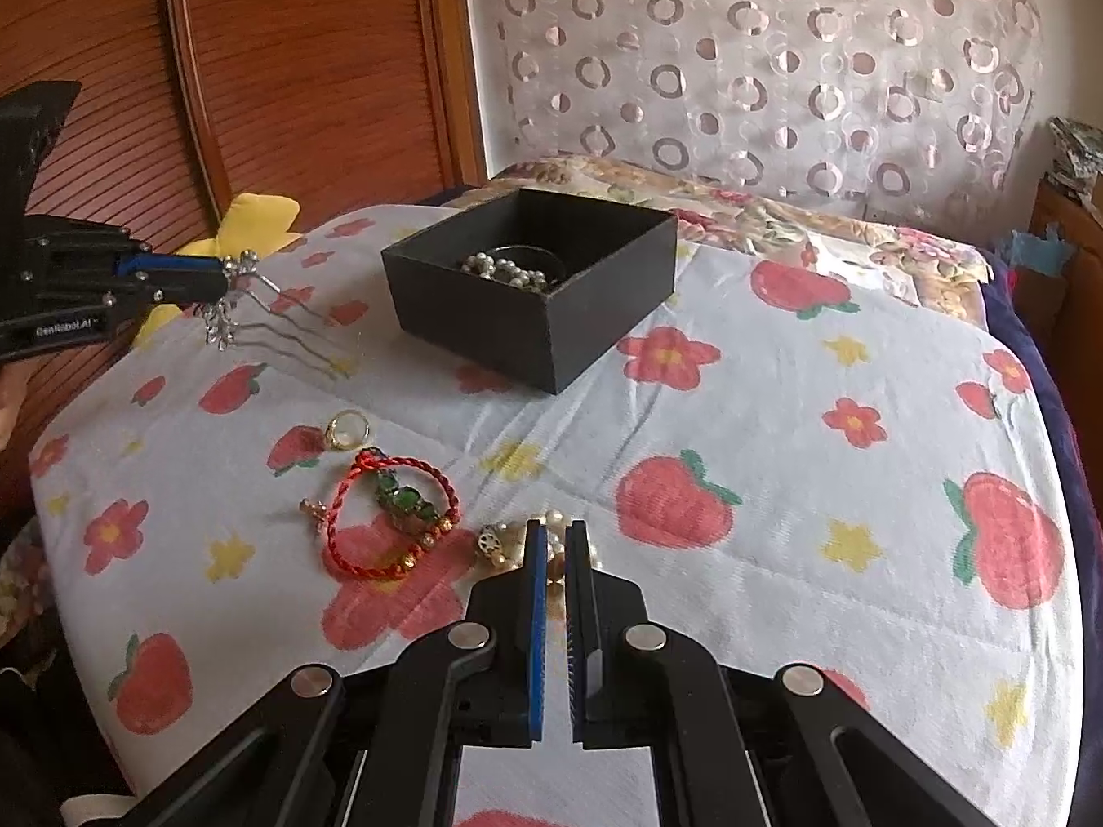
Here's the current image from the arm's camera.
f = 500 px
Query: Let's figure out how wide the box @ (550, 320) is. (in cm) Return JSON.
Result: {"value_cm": 16.2}
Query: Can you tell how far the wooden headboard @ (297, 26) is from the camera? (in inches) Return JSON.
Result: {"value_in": 27.8}
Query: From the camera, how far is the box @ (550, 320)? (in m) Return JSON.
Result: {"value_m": 0.216}
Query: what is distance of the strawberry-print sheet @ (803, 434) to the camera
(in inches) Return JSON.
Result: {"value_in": 8.6}
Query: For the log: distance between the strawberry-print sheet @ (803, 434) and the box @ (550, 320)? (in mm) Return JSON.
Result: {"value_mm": 130}
